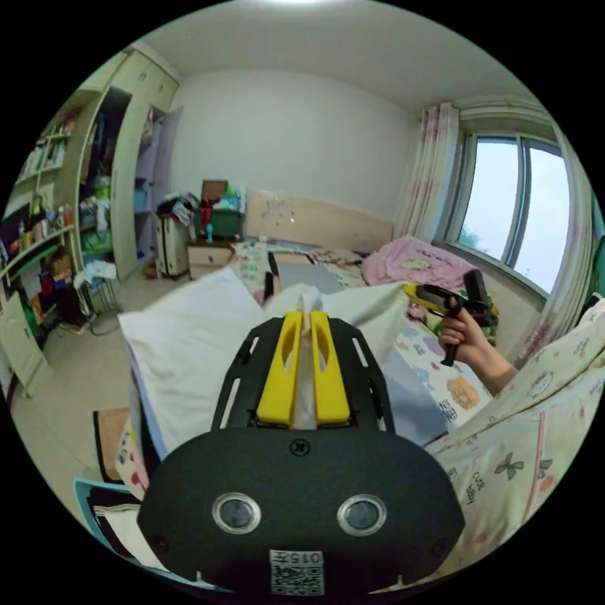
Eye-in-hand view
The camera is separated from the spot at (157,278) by 6.9 ft.
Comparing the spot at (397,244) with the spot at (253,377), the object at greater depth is the spot at (397,244).
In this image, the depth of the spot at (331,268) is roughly 6.4 ft.
